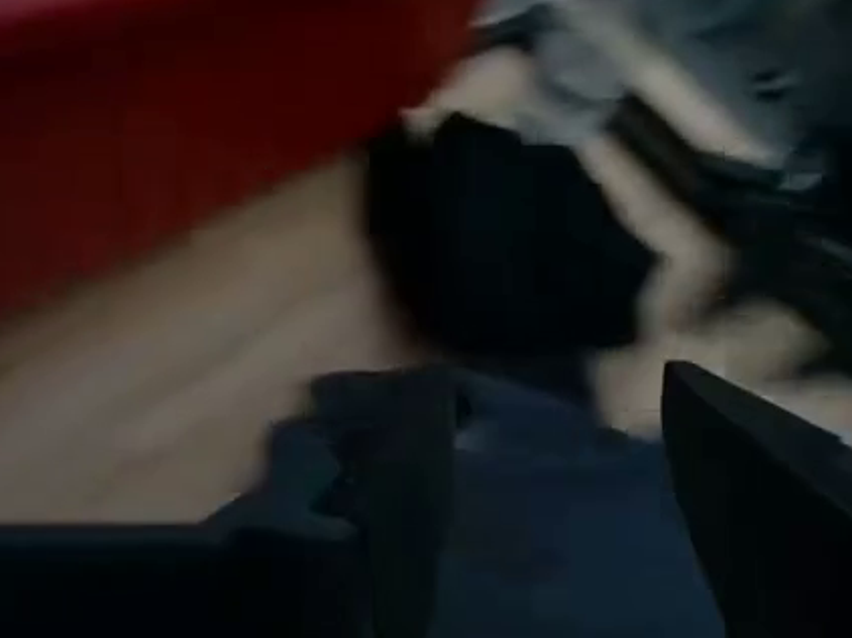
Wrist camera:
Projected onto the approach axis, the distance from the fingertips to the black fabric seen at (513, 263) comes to 37 centimetres.
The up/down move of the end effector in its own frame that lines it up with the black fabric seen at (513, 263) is 10 centimetres down.
